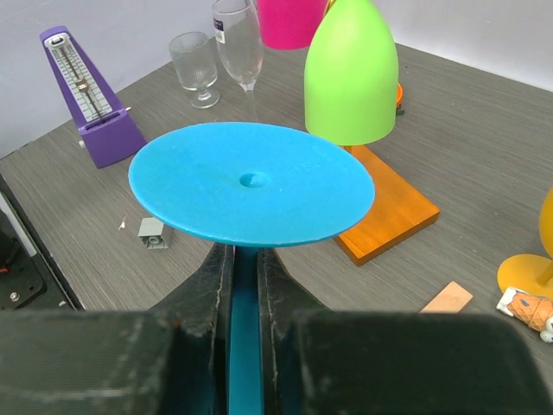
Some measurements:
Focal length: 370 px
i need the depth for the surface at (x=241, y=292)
around 11.7cm
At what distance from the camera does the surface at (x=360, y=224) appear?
around 45.6cm
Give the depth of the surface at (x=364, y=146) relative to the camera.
around 54.0cm
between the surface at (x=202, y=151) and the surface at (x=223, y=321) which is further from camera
the surface at (x=202, y=151)
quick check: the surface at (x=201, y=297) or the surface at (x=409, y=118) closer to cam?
the surface at (x=201, y=297)
